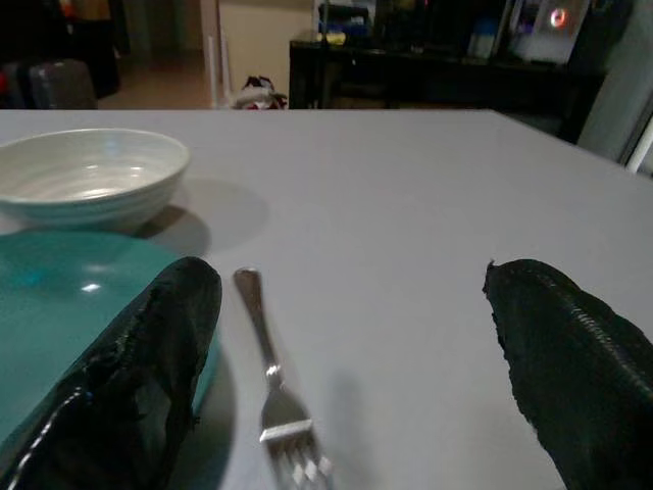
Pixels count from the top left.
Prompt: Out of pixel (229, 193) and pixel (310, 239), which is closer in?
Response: pixel (310, 239)

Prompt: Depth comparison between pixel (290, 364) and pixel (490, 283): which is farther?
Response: pixel (290, 364)

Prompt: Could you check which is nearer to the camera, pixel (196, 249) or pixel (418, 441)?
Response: pixel (418, 441)

